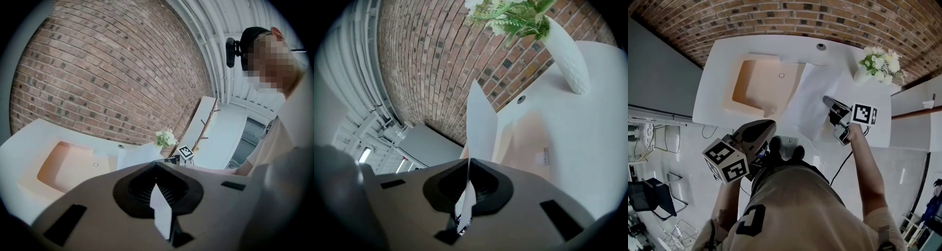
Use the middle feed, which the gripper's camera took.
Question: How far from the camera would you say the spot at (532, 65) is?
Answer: 25.8 centimetres.

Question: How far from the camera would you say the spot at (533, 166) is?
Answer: 13.6 centimetres.

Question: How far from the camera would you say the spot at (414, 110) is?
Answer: 95.9 centimetres.

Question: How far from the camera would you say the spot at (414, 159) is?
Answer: 74.6 centimetres.

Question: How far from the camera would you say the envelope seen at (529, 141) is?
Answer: 18.5 centimetres.

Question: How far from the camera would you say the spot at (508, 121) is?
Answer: 35.3 centimetres.

